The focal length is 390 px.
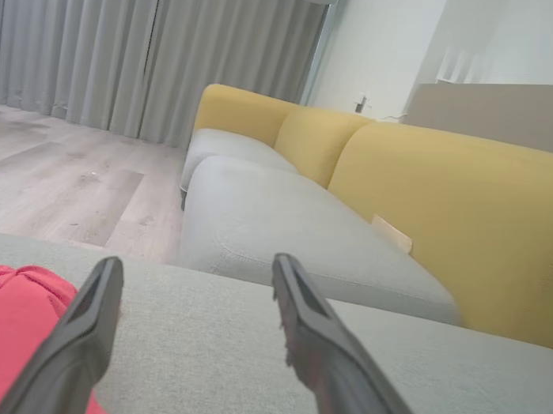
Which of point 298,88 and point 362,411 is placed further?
point 298,88

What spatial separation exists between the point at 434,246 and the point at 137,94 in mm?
3279

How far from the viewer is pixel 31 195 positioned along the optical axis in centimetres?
150.8

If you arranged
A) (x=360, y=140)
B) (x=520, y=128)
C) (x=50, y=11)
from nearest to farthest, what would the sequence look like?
(x=520, y=128), (x=360, y=140), (x=50, y=11)

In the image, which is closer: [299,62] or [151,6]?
[151,6]

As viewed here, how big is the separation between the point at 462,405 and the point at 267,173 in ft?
3.891

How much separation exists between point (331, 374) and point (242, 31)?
156.58 inches

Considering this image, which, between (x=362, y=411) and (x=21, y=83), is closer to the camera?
(x=362, y=411)

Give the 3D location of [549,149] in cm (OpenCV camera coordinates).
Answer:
(76.2, -15.9, 125.7)

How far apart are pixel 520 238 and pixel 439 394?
0.569 meters

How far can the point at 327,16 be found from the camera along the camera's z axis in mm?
3759

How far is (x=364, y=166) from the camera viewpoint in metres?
1.589

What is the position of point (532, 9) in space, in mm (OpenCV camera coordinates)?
(1039, -812, 1831)

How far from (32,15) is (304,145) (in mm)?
2880

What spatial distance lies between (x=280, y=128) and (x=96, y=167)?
1.413 m

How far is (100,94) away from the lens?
138.74 inches

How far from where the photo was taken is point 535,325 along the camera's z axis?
0.825 metres

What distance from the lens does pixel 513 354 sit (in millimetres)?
600

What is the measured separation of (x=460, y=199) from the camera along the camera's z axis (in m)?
1.054

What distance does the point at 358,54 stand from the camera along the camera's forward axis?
2.821m

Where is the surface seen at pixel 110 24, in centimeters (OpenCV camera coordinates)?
(-149.6, -168.2, 338.7)

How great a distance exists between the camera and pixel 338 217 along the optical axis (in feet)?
3.788

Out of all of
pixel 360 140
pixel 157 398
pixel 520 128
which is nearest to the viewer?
pixel 157 398
